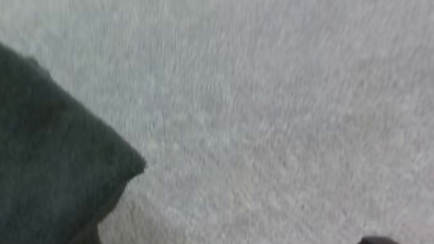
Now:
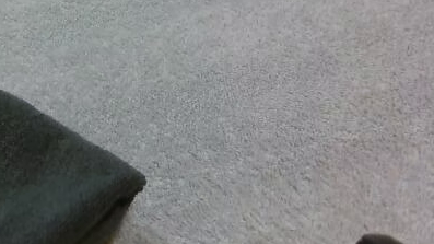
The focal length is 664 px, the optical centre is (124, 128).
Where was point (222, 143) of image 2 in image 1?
[219, 106]
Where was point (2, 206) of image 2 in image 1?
[6, 187]
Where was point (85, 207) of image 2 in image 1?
[90, 202]
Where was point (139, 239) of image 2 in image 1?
[133, 206]
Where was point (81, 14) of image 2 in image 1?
out of view
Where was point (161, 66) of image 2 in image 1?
[161, 1]
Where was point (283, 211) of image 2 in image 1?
[271, 188]
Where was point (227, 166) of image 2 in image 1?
[222, 133]
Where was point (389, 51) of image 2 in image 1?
[396, 11]
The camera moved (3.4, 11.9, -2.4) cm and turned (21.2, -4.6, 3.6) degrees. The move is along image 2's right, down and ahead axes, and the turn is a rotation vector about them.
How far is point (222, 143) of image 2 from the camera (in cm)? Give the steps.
Match in image 1: (219, 106)
Lens distortion: small
With the camera's turn undone = (219, 106) rotated by (-21.2, 4.6, -3.6) degrees = (288, 354)
Shift in y = 354 - 143 = 211 px
Pixels from centre = 354 - 128 = 226 px
Depth = (focal length · move down - pixels from centre · move ahead) / shift = (664 · 11.9 - 226 · (-2.4)) / 211 = (7901.6 - (-542.4)) / 211 = 8444 / 211 = 40.0 cm
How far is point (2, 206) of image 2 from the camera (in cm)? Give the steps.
Match in image 1: (6, 187)
Lens distortion: small
With the camera's turn undone = (6, 187) rotated by (-21.2, 4.6, -3.6) degrees = (63, 460)
Shift in y = 460 - 206 = 254 px
Pixels from centre = 460 - 128 = 332 px
Depth = (focal length · move down - pixels from centre · move ahead) / shift = (664 · 11.9 - 332 · (-2.4)) / 254 = (7901.6 - (-796.8)) / 254 = 8698.4 / 254 = 34.2 cm
